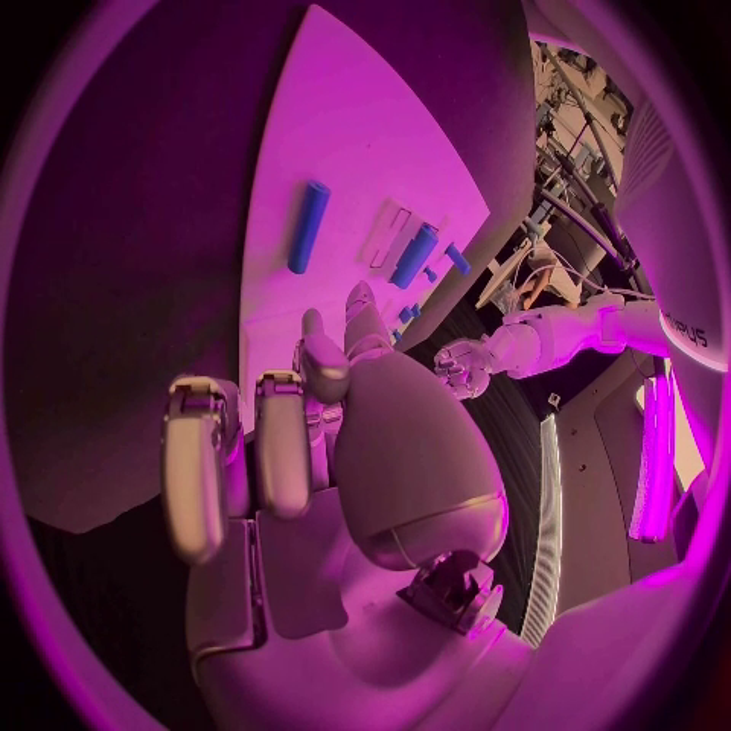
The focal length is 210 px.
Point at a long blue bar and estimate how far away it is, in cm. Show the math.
Location: (311, 227)
Edge pixels: (294, 273), (320, 184)
Apparent size = sqrt((320 - 294)^2 + (273 - 184)^2) = 93 px
Real size ≈ 5.0 cm
Depth = focal length * real size / apparent size = 210 * 5.0 / 93 = 11.3 cm
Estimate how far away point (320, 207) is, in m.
0.10
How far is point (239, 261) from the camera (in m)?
0.11
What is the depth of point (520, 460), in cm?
155.3
